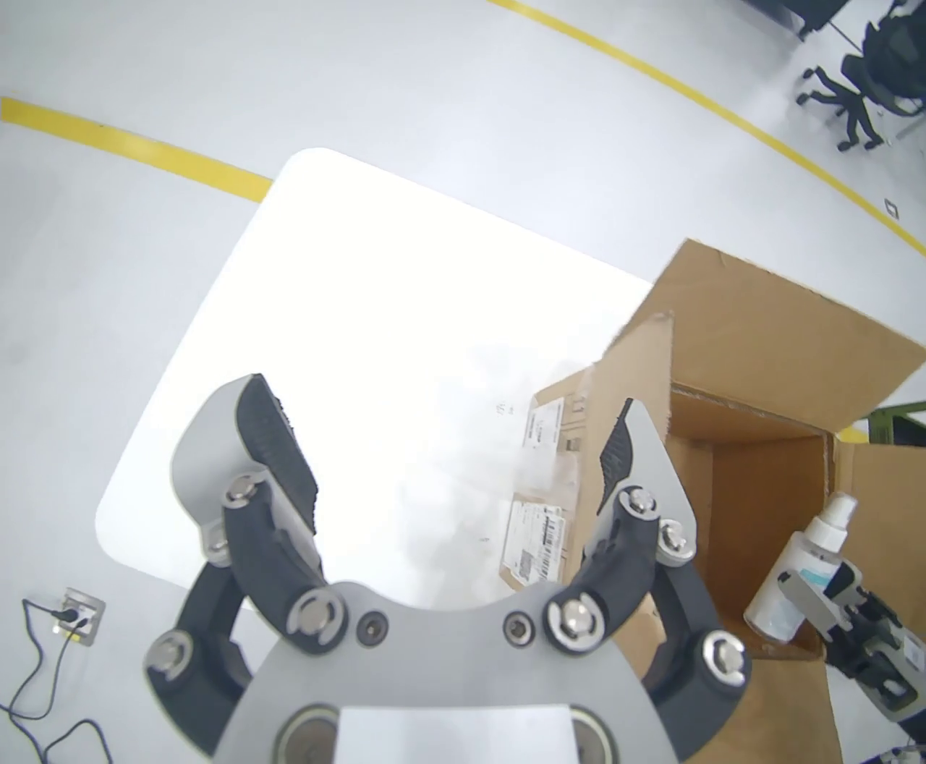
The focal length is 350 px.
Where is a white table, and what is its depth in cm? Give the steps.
Position in the image: (347, 348)
Edges: (187, 331), (511, 481)
Apparent size = √((511 - 187)² + (481 - 331)²) = 357 px
True size ≈ 45.0 cm
Distance = focal length × true size / apparent size = 350 × 45.0 / 357 = 44.1 cm
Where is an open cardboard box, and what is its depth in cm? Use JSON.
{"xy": [752, 340], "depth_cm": 28.8}
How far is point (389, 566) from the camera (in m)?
0.401
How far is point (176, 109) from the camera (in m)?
1.109
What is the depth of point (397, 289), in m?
0.473
